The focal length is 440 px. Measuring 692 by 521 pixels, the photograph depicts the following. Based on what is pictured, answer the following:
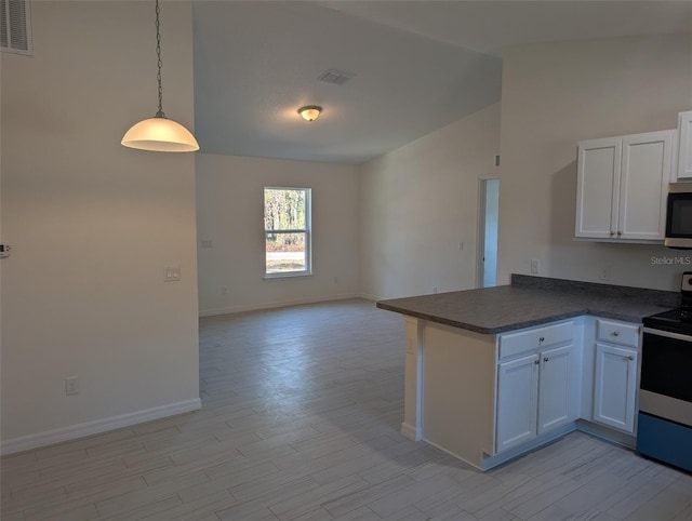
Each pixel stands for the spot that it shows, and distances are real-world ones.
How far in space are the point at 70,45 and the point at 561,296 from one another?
156 inches

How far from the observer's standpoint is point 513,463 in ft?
8.93

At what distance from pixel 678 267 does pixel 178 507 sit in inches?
140

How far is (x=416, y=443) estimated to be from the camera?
9.77 feet

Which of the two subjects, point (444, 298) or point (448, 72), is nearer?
point (444, 298)

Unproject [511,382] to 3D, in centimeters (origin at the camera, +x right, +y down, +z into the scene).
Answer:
(99, 72, 260)

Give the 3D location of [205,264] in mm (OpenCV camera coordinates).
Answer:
(-2218, 60, 6934)

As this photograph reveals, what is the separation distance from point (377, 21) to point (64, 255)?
3072 mm

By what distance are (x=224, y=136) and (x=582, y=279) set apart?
4829mm

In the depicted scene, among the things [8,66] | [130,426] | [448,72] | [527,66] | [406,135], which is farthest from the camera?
[406,135]

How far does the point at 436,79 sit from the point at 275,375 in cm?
365

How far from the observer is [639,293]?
3.26m

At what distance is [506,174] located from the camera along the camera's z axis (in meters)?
4.10

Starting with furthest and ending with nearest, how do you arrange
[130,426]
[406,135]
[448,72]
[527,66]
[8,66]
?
[406,135], [448,72], [527,66], [130,426], [8,66]

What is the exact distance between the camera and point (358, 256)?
8.66 m

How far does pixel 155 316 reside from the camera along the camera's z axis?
131 inches

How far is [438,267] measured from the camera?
6.83 m

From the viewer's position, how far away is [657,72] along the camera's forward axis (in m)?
3.14

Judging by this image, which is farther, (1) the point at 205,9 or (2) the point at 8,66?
(1) the point at 205,9

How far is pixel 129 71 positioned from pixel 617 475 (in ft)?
13.6

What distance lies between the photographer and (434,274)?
272 inches

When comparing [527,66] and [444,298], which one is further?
[527,66]

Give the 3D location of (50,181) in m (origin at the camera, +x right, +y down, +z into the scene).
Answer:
(-1.97, -0.53, 2.91)
